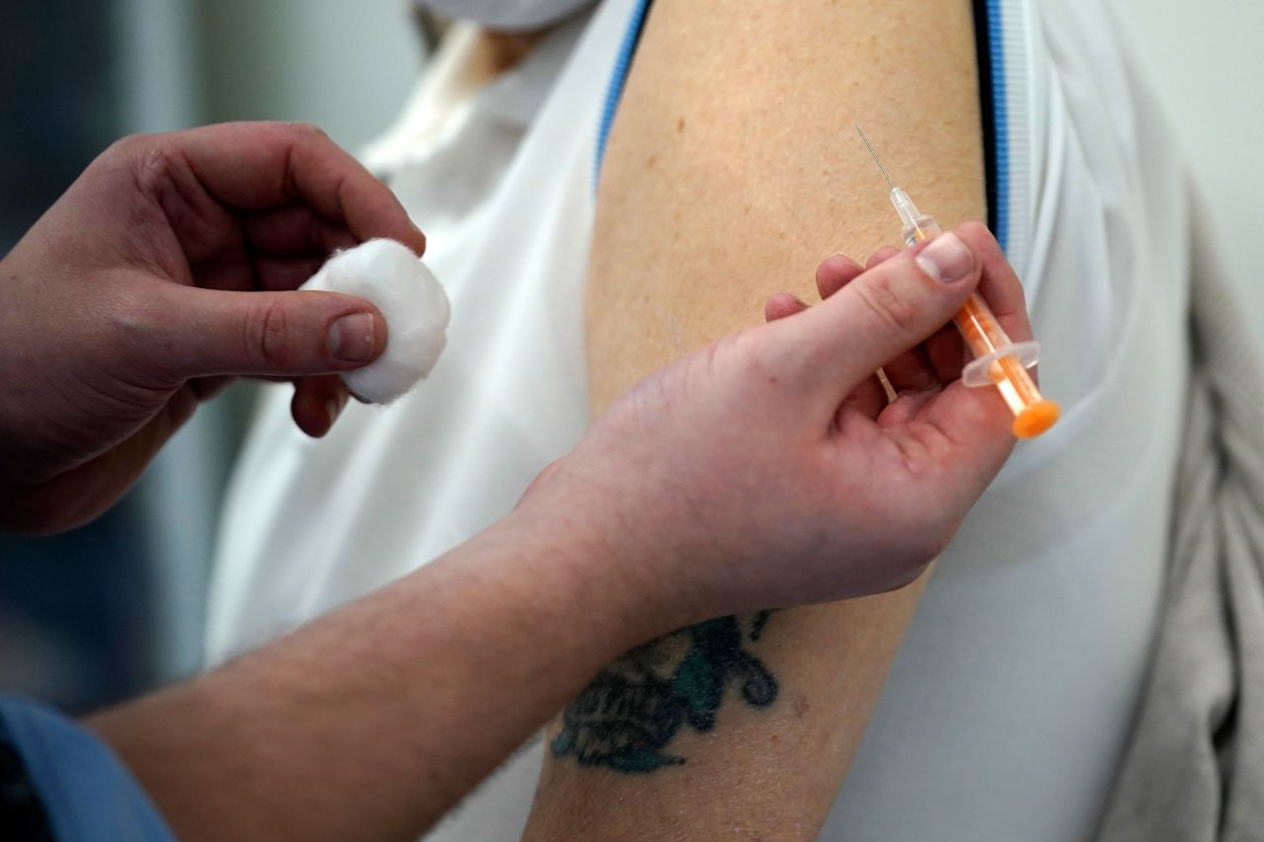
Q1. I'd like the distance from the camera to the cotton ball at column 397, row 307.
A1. 17.5 inches.

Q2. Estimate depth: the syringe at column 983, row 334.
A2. 15.5 inches.

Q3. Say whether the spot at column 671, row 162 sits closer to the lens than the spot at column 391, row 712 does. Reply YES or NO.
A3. NO.

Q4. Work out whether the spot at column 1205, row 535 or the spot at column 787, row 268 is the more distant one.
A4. The spot at column 1205, row 535.

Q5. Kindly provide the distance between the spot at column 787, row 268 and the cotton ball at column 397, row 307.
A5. 4.8 inches.

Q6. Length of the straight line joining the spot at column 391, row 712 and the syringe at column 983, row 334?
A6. 7.4 inches.

